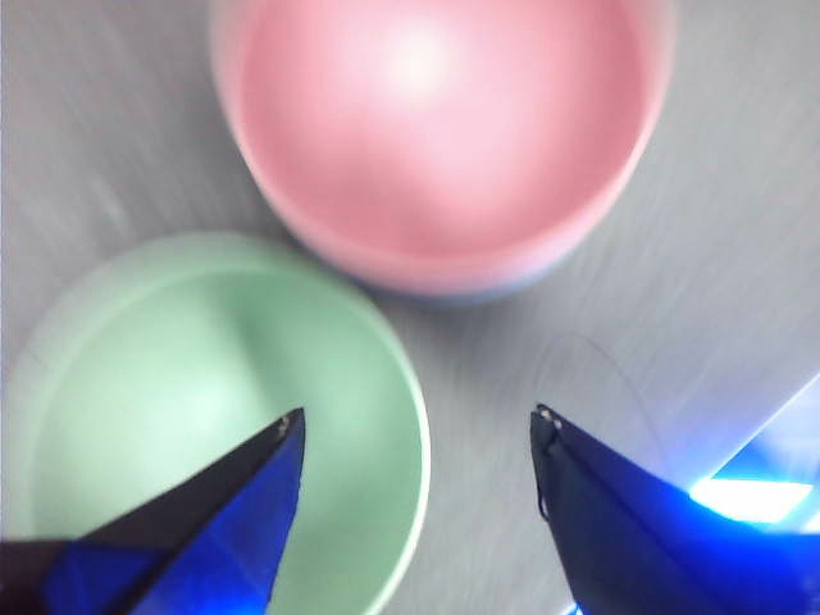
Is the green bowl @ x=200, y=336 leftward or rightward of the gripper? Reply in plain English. The green bowl @ x=200, y=336 lies to the gripper's left.
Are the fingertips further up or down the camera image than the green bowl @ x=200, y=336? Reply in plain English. The fingertips are further down in the camera image.
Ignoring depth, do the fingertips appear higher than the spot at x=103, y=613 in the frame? Yes.
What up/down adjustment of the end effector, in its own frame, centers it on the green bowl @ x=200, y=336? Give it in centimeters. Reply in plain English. The up/down offset of the green bowl @ x=200, y=336 from the tool axis, in the end effector's frame, is 3 centimeters down.
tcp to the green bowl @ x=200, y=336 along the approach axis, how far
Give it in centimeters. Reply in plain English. Along where the gripper points, the separation between its tips and the green bowl @ x=200, y=336 is 12 centimeters.
